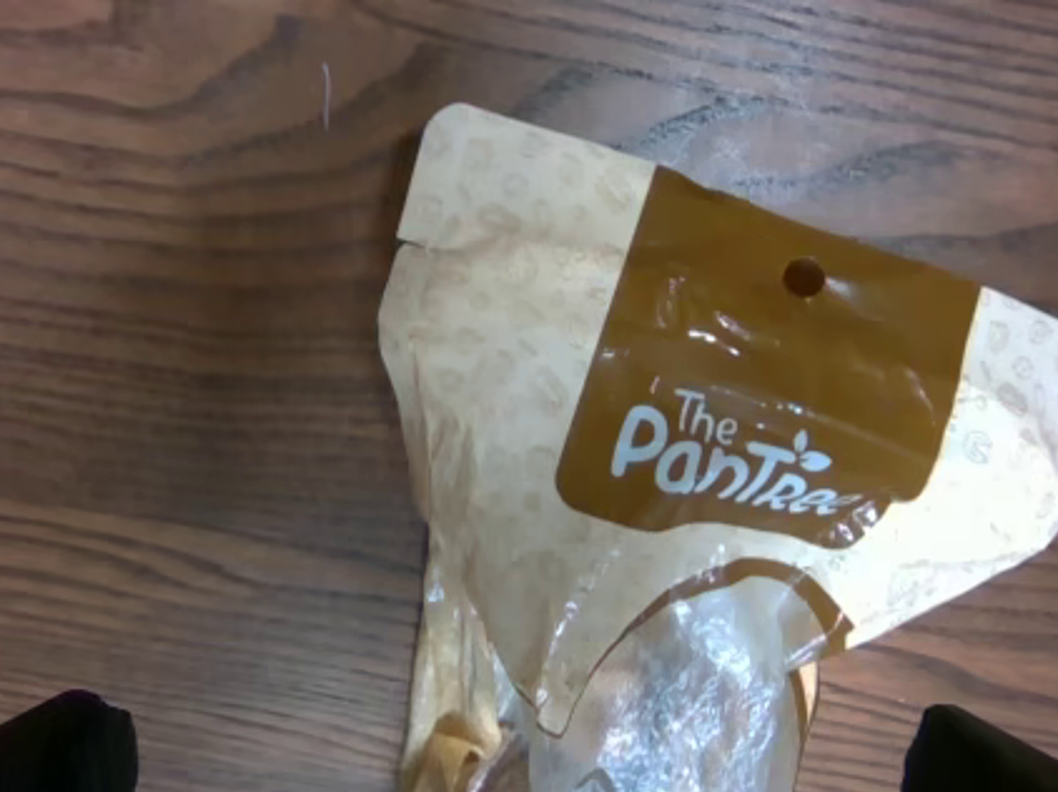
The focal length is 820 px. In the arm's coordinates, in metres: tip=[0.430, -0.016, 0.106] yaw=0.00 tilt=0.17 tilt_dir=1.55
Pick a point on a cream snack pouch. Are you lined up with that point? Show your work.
Cream snack pouch: pixel (510, 377)
Going straight down, the gripper lands at: (506, 538)
Error right in the image ≈ 0.000 m
Error up in the image ≈ 0.030 m
Image right, in the arm's axes = (cos(yaw), sin(yaw)) = (cos(0.00), sin(0.00)) = (1.000, 0.000)
Image up, in the arm's axes = (-sin(yaw), cos(yaw)) = (0.000, 1.000)
Move = error right · image right + error up · image up = 0.000 · (1.000, 0.000) + 0.030 · (0.000, 1.000) = (0.000, 0.030) m
New position = tip + move = (0.430, -0.016) + (0.000, 0.030) = (0.430, 0.014) m
Distance to move = √(0.000² + 0.030²) = 0.030 m
Lined up (within 0.02 m)? 0.030 ≥ 0.02, so no
